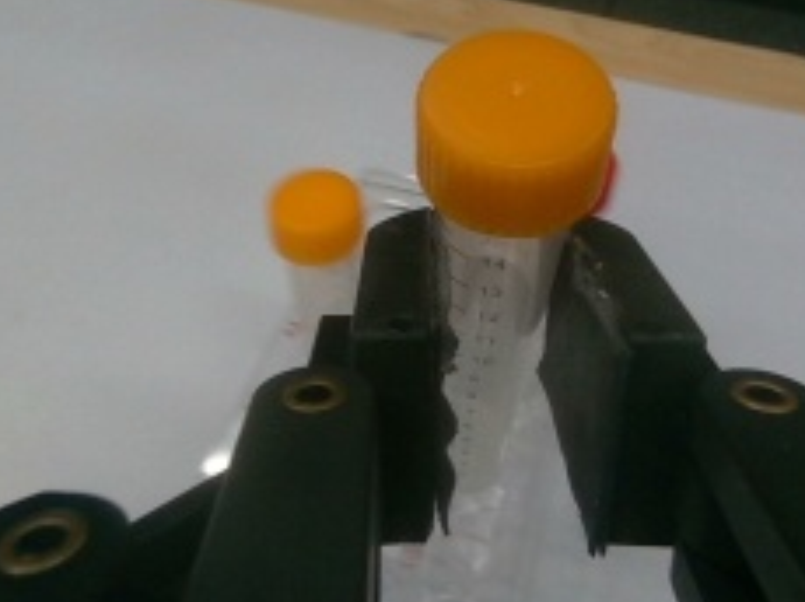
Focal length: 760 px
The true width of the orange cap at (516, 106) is 1.6 centimeters.
